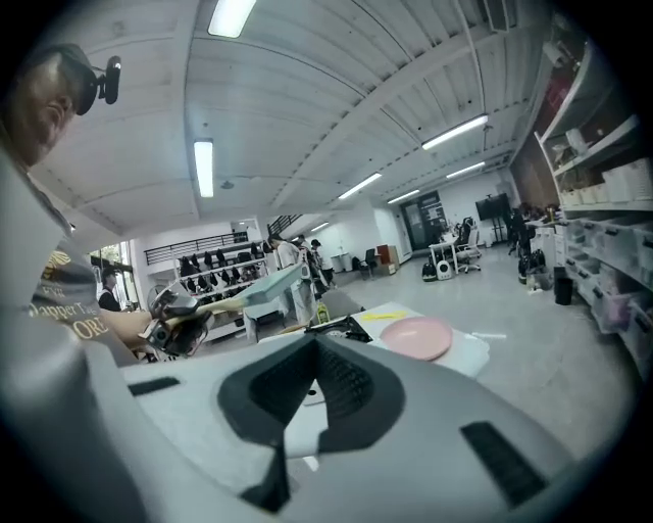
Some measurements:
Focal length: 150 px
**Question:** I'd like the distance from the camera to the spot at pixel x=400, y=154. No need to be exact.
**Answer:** 281cm

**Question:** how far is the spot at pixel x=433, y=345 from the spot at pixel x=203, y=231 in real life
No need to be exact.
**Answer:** 945cm

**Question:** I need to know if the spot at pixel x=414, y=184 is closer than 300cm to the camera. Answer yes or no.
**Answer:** no

